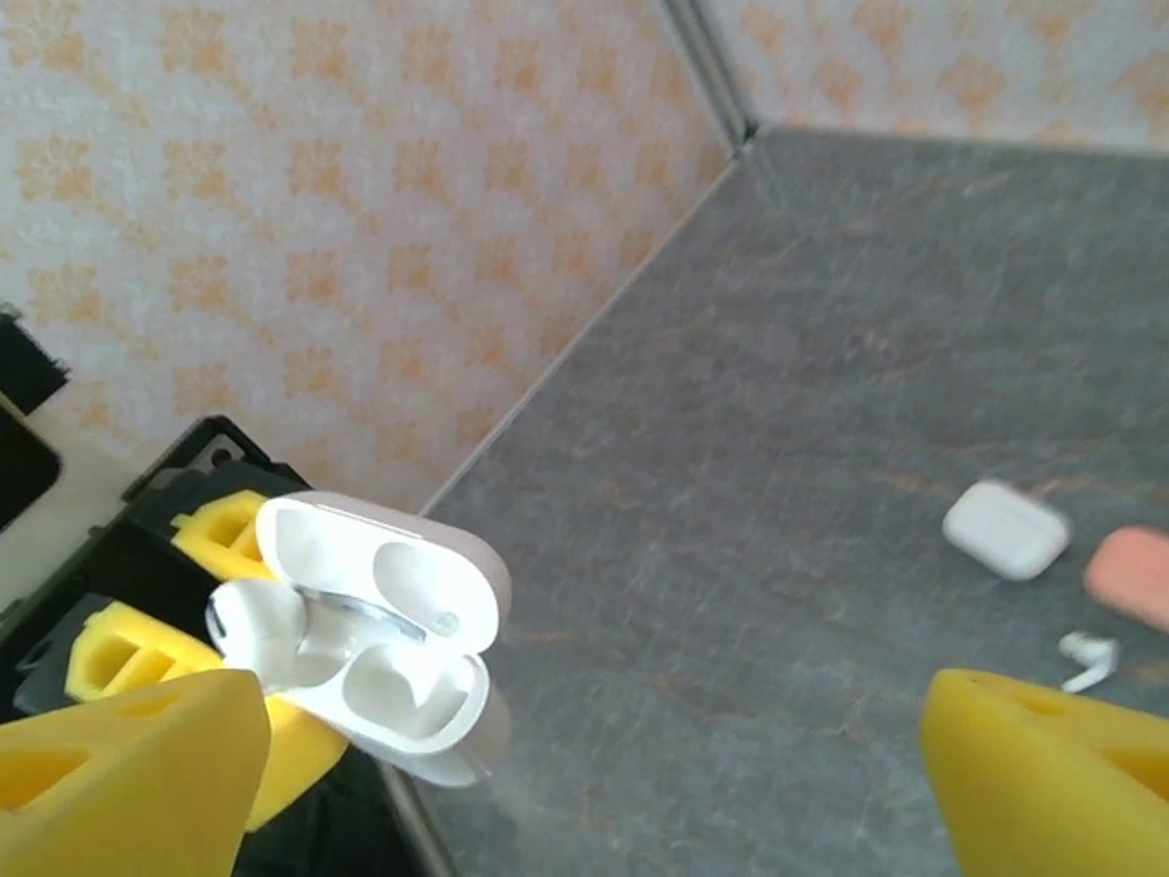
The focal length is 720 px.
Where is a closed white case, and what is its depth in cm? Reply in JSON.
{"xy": [1005, 527], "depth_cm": 40.1}
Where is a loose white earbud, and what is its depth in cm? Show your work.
Position in the image: (1091, 647)
Edge pixels: (1087, 635), (1092, 686)
Span in the image = sqrt((1092 - 1087)**2 + (686 - 635)**2) = 51 px
Physical span ~ 2.5 cm
Depth = focal length * physical span / span in the image = 720 * 2.5 / 51 = 35.3 cm
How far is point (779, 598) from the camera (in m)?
0.47
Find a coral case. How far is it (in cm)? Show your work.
Position in the image: (1133, 572)
Edge pixels: (1126, 527), (1126, 612)
Span in the image = 612 - 527 = 85 px
Physical span ~ 4.5 cm
Depth = focal length * physical span / span in the image = 720 * 4.5 / 85 = 38.1 cm
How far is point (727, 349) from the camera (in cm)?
63.1
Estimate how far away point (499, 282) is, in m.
0.77
